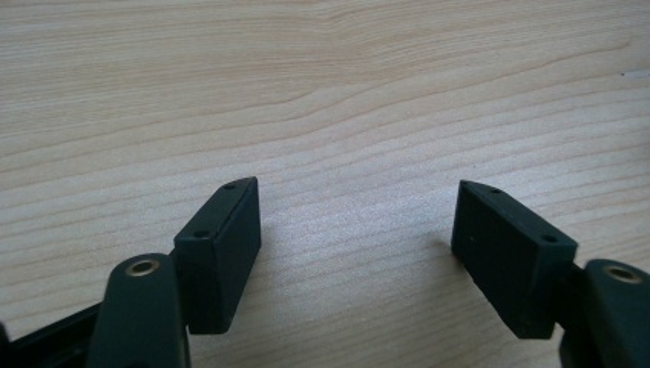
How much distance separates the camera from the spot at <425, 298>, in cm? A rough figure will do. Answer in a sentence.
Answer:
That's 10 cm.
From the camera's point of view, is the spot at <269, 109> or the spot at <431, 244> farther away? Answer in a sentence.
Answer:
That's the spot at <269, 109>.
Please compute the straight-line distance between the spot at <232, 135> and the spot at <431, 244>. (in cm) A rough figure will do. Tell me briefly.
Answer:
approx 8 cm
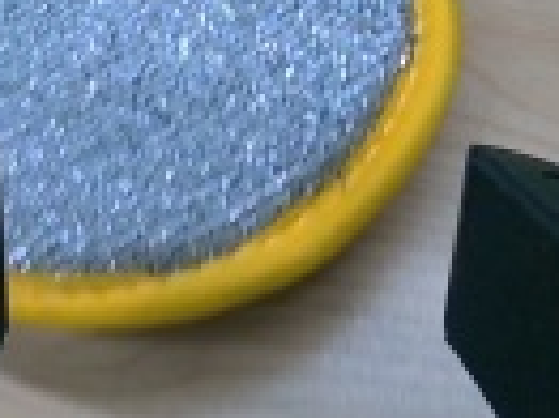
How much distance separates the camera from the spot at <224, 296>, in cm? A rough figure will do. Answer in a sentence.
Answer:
That's 15 cm.
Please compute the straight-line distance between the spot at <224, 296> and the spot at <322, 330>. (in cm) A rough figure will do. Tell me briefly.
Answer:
approx 3 cm
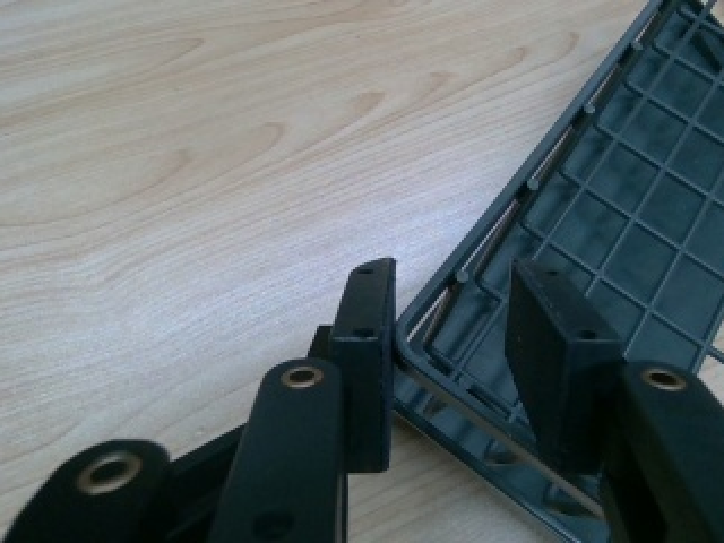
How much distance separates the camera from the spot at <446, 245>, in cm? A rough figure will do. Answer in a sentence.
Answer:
That's 21 cm.
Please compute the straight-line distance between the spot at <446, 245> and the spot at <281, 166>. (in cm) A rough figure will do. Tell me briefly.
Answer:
approx 8 cm
